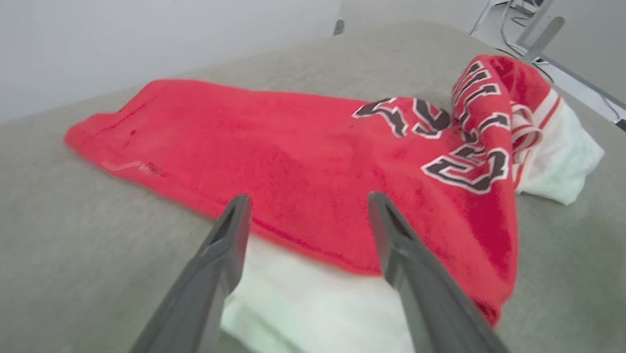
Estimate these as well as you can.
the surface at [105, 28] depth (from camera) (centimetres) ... 34.4
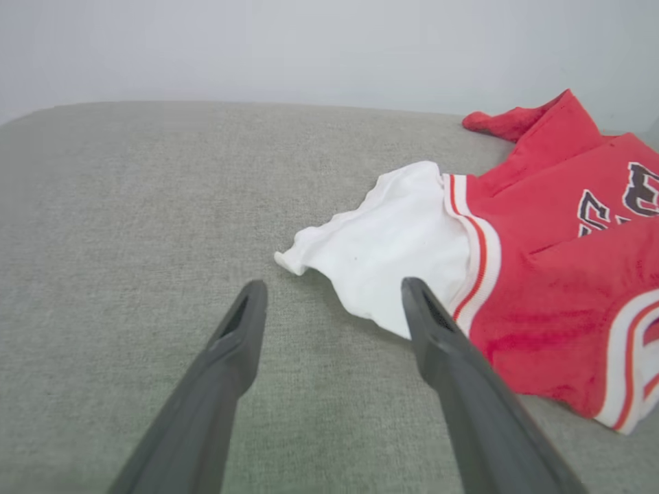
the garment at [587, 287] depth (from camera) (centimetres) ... 19.1
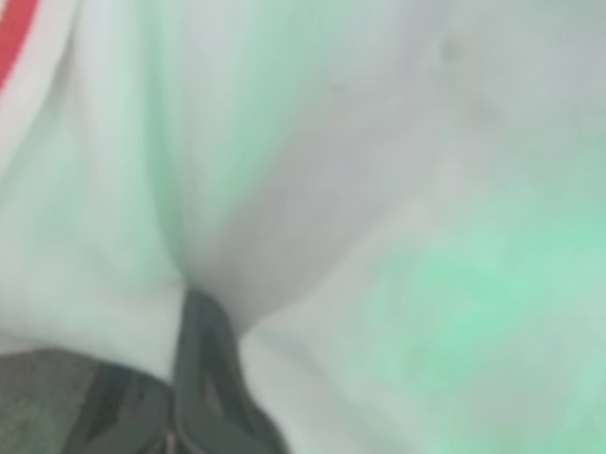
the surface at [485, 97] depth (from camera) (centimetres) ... 8.1
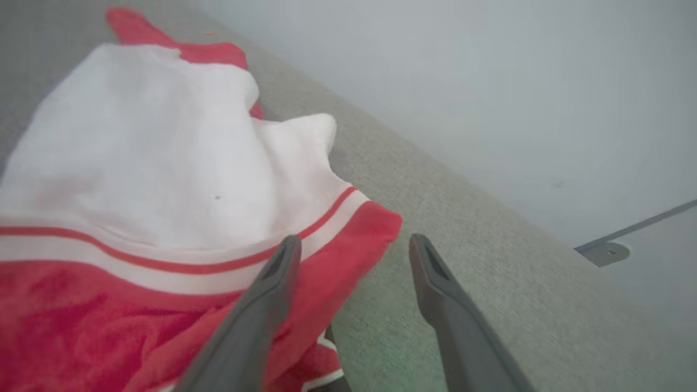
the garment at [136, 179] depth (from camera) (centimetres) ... 15.6
